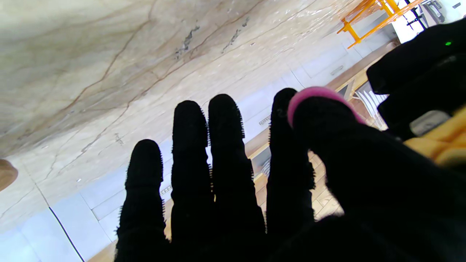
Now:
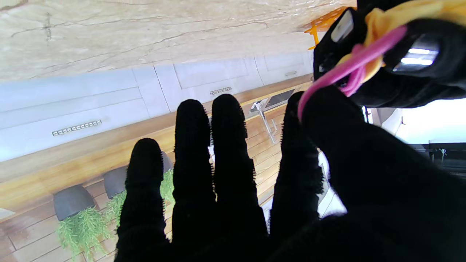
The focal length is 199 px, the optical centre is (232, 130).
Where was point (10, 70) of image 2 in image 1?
[104, 169]
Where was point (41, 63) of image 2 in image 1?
[122, 157]
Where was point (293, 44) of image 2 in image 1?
[329, 43]
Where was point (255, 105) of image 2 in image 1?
hidden
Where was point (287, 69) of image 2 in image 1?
[331, 67]
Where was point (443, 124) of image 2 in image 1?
out of view
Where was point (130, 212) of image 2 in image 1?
on the gripper
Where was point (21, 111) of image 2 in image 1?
[119, 194]
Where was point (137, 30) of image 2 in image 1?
hidden
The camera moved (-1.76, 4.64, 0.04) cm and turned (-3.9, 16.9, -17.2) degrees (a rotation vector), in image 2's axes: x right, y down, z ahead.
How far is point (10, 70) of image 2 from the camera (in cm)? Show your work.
In image 1: (104, 169)
Lens distortion: too large to triangulate
Estimated depth ≈ 26.6 cm
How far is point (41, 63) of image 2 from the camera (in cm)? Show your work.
In image 1: (122, 157)
Lens distortion: small
Corrected for the turn = (122, 157) rotated by (3.9, -16.9, 17.2) degrees = (26, 96)
Parallax in y = 96 - 63 = 33 px
Pixels from centre = 96 - 130 = -34 px
Depth = (focal length · move down - pixels from centre · move ahead) / parallax = (199 · 4.64 - (-34) · 0.04) / 33 = (923.36 - (-1.36)) / 33 = 924.72 / 33 = 28.0 cm
